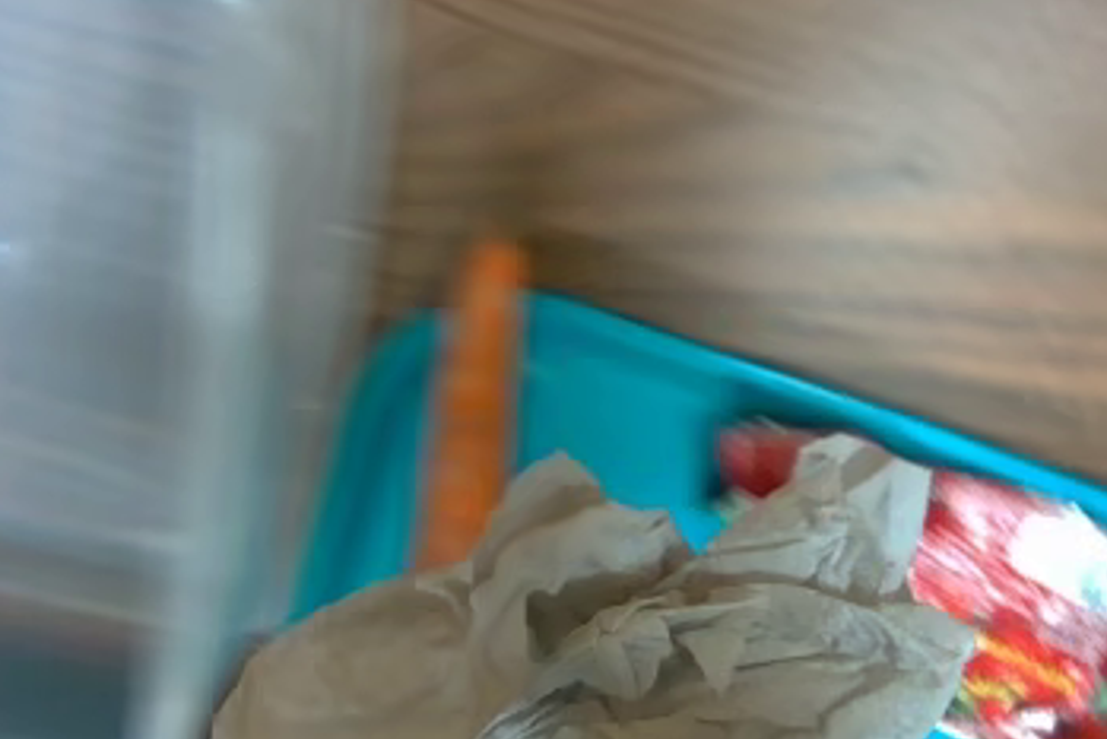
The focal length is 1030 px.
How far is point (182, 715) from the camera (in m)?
0.307
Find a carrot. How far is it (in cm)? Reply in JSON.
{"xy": [480, 359], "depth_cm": 24.4}
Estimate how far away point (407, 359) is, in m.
0.273
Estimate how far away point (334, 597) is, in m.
0.287
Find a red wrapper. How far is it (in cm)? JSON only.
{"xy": [1022, 569], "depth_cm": 27.5}
